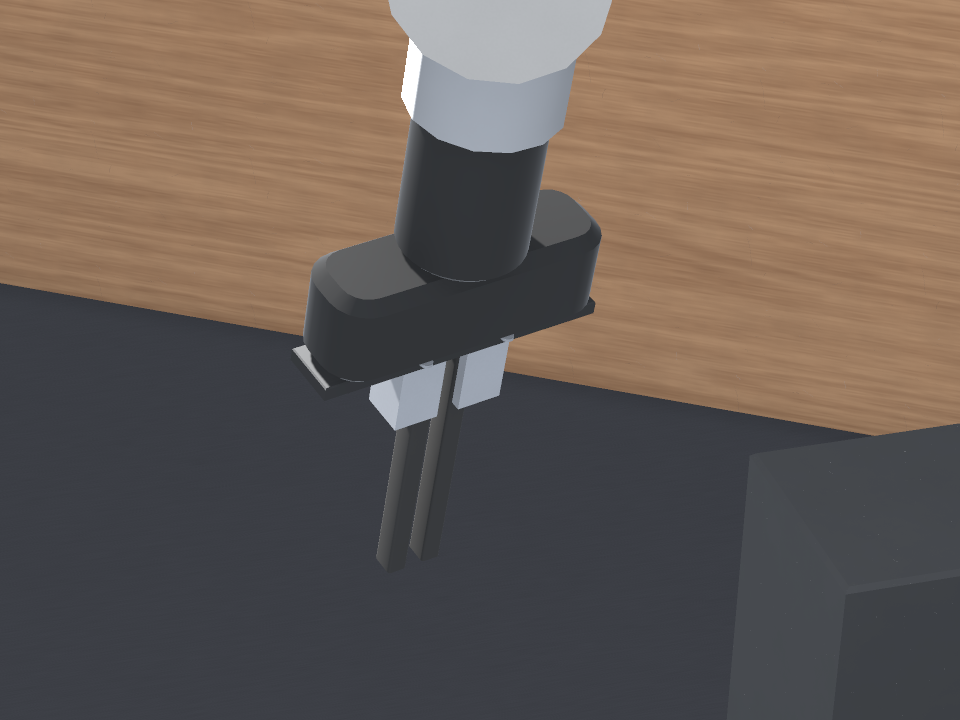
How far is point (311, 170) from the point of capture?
3.793 m

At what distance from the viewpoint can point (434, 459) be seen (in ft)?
3.882

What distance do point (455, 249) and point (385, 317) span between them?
0.033 meters

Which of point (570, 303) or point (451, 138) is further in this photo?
point (570, 303)

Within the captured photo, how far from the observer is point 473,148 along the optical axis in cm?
105.1

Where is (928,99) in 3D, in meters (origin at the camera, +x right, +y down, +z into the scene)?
(0.492, -0.286, 3.526)

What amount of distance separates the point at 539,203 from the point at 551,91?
0.097 m

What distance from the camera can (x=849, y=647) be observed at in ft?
7.982

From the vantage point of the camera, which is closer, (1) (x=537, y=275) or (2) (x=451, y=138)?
(2) (x=451, y=138)

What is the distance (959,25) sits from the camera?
11.390ft

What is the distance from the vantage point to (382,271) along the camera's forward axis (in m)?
1.097

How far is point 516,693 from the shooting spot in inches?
130.49

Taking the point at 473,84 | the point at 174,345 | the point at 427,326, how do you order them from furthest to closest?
the point at 174,345 > the point at 427,326 > the point at 473,84

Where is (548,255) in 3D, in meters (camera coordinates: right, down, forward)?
(0.024, -0.036, 1.119)

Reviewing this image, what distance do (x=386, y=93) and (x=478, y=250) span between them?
104.04 inches

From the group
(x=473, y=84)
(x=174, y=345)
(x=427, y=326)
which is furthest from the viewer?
(x=174, y=345)

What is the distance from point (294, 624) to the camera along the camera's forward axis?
3.406 metres

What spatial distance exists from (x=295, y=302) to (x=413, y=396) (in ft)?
9.062

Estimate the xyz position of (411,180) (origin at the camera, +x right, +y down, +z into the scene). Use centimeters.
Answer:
(-2.3, -6.0, 108.2)

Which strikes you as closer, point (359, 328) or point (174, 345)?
point (359, 328)

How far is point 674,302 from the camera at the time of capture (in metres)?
3.745

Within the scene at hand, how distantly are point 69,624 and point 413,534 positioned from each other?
2227 millimetres

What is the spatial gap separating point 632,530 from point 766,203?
405mm
